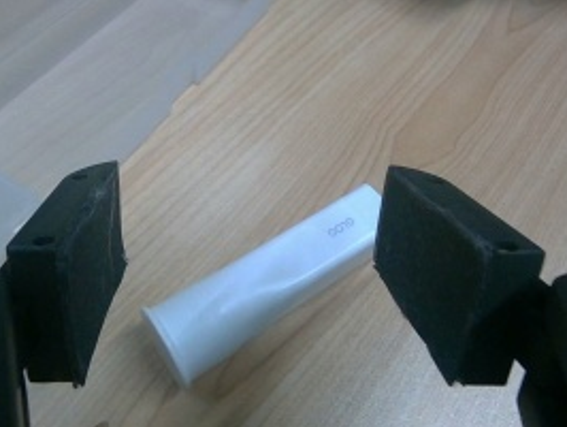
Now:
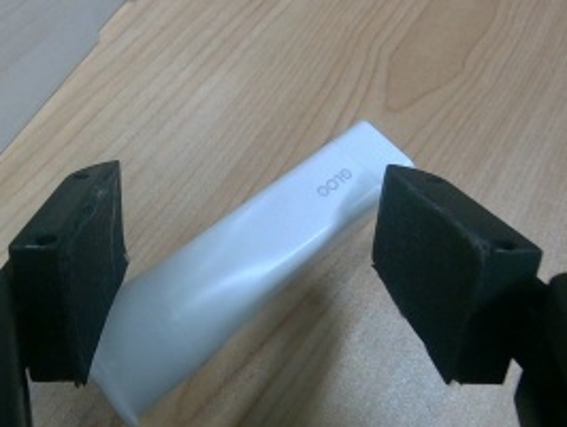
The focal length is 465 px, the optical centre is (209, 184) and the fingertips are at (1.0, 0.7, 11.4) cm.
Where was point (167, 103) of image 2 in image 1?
[219, 163]
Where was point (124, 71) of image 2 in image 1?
[188, 137]
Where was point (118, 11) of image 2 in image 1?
[185, 91]
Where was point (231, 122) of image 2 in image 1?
[267, 180]
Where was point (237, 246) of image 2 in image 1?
[260, 268]
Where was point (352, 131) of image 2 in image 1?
[358, 190]
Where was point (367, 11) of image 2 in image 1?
[380, 99]
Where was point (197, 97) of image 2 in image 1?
[242, 159]
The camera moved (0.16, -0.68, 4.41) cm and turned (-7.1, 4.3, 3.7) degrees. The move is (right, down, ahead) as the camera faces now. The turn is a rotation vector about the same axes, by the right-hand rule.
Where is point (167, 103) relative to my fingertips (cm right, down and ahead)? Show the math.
In image 1: (219, 163)
Lens distortion: small
With the camera's turn undone = (219, 163) rotated by (7.1, -4.3, -3.7) degrees = (181, 105)
Shift in x = 181 - 167 = 14 px
Pixels from centre = 181 - 209 = -28 px
Depth = (focal length · move right - pixels from centre · move ahead) / shift = (465 · 0.16 - (-28) · 4.41) / 14 = (74.4 - (-123.48)) / 14 = 197.88 / 14 = 14.1 cm
Right of the camera = (x - centre x) · depth / focal length = (167 - 209) · 14.1 / 465 = -1.3 cm
Down from the camera = (y - centre y) · depth / focal length = (103 - 184) · 14.1 / 465 = -2.5 cm
Offset = (right, down, depth) - fingertips = (-1.3, -2.5, 14.1) - (1.0, 0.7, 11.4) = (-2.3, -3.2, 2.7) cm
If I closed now, would that point be between the fingertips? no
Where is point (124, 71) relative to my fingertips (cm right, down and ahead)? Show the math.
In image 1: (188, 137)
Lens distortion: small
With the camera's turn undone = (188, 137) rotated by (7.1, -4.3, -3.7) degrees = (147, 80)
Shift in x = 147 - 124 = 23 px
Pixels from centre = 147 - 209 = -62 px
Depth = (focal length · move right - pixels from centre · move ahead) / shift = (465 · 0.16 - (-62) · 4.41) / 23 = (74.4 - (-273.42)) / 23 = 347.82 / 23 = 15.1 cm
Right of the camera = (x - centre x) · depth / focal length = (124 - 209) · 15.1 / 465 = -2.8 cm
Down from the camera = (y - centre y) · depth / focal length = (71 - 184) · 15.1 / 465 = -3.7 cm
Offset = (right, down, depth) - fingertips = (-2.8, -3.7, 15.1) - (1.0, 0.7, 11.4) = (-3.8, -4.4, 3.7) cm
If I closed now, would that point be between the fingertips? no
